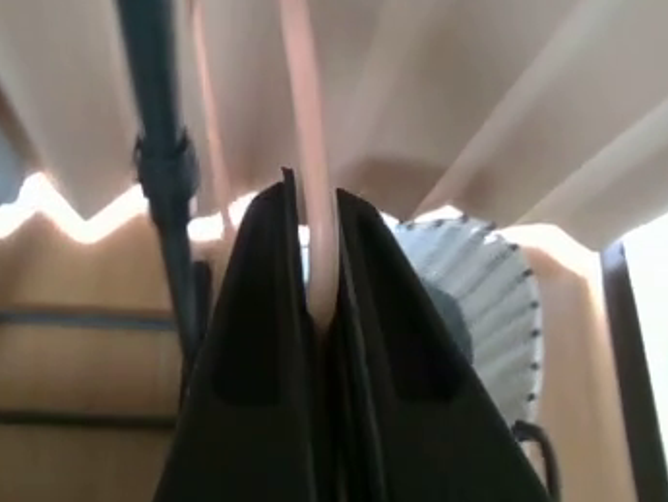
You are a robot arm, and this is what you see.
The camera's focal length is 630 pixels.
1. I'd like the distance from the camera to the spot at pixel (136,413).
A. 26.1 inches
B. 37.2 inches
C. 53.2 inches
B. 37.2 inches
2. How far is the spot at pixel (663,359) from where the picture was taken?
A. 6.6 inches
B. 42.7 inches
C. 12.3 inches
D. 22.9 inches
B. 42.7 inches
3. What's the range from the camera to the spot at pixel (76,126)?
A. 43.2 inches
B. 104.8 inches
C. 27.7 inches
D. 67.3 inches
C. 27.7 inches
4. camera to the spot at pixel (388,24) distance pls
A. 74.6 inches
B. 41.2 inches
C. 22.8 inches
C. 22.8 inches
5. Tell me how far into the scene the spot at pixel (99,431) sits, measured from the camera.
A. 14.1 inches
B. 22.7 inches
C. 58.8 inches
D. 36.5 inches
D. 36.5 inches
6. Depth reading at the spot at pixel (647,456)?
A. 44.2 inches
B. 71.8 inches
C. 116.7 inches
A. 44.2 inches
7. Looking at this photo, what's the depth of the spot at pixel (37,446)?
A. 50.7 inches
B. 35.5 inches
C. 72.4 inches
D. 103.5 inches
B. 35.5 inches
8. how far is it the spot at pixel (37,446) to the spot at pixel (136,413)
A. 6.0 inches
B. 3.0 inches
A. 6.0 inches
